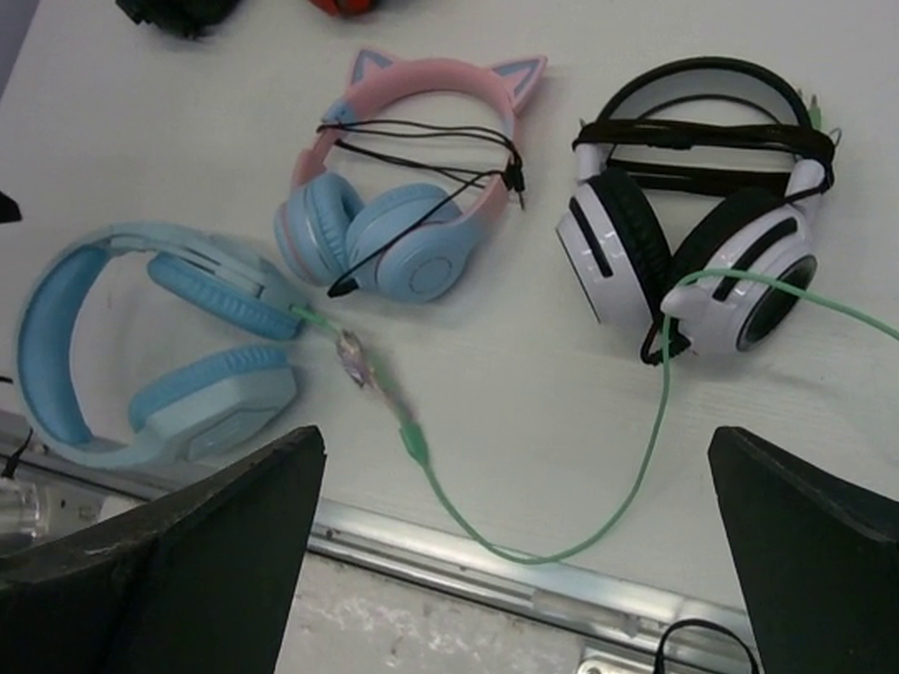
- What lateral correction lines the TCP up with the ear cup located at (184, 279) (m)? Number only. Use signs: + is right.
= -0.23
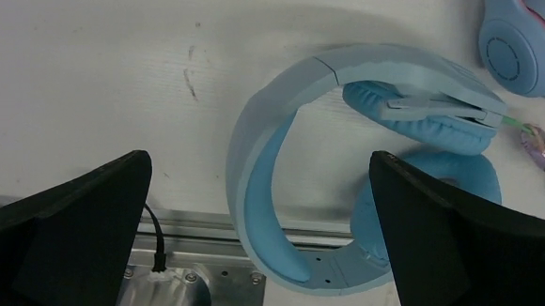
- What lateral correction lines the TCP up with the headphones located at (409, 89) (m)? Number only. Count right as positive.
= 0.09
